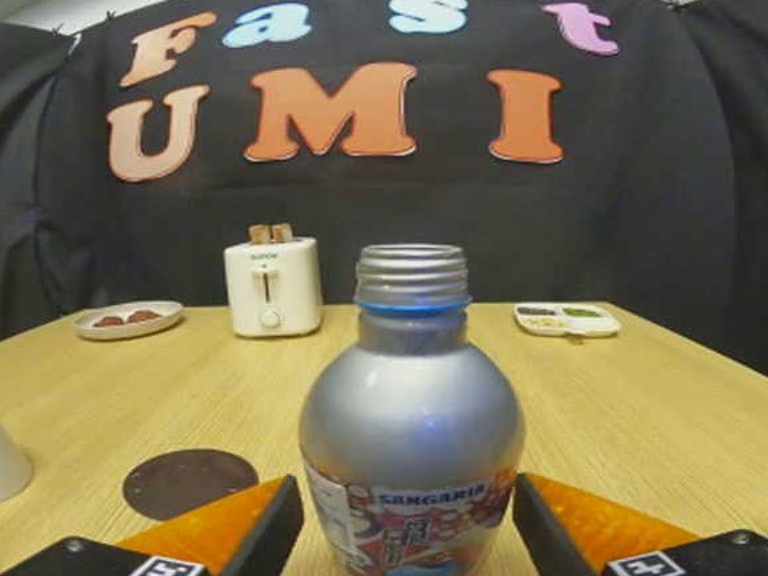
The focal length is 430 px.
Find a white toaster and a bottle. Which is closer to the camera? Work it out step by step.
White toaster: pixel (272, 284), depth ≈ 66.6 cm
Bottle: pixel (410, 418), depth ≈ 11.5 cm
Comparison: 11.5 < 66.6
Closer: bottle
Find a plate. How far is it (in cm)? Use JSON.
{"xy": [166, 320], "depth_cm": 73.0}
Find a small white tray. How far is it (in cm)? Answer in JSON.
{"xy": [546, 318], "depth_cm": 68.1}
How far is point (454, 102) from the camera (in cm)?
80.6
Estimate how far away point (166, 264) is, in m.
0.949
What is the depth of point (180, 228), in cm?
92.1
